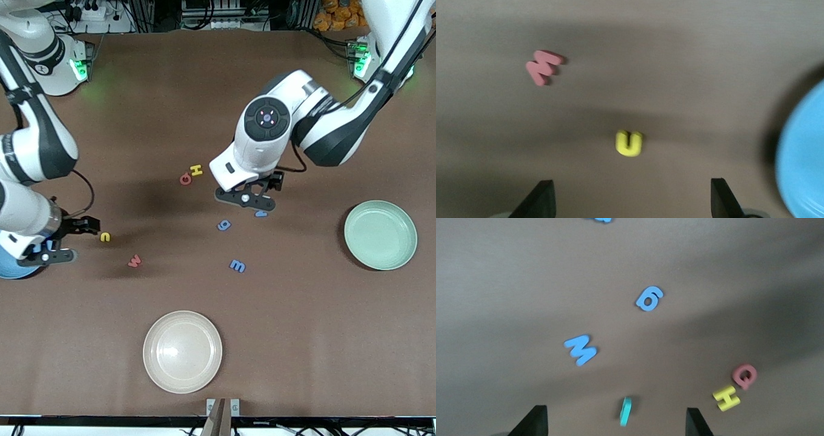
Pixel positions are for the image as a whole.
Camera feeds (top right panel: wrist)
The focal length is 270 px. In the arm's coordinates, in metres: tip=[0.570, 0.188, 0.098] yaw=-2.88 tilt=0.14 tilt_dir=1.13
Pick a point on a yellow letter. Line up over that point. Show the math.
Yellow letter: at (629, 143)
Going straight down, the gripper lands at: (648, 123)
Offset right in the picture: about -0.020 m
Offset up in the picture: about -0.021 m
Picture right, in the arm's axes = (cos(yaw), sin(yaw)) = (cos(-2.88), sin(-2.88)) = (-0.966, -0.259)
Picture up, in the arm's axes = (-sin(yaw), cos(yaw)) = (0.259, -0.966)
Move = offset right * picture right + offset up * picture up = -0.020 * (-0.966, -0.259) + (-0.021) * (0.259, -0.966) = (0.014, 0.025) m
Goal = tip + move = (0.570, 0.188) + (0.014, 0.025) = (0.584, 0.213) m
Length of the move = sqrt(0.014^2 + 0.025^2) = 0.029 m
Lined up before moving (within 0.02 m)? 0.029 >= 0.02, so no
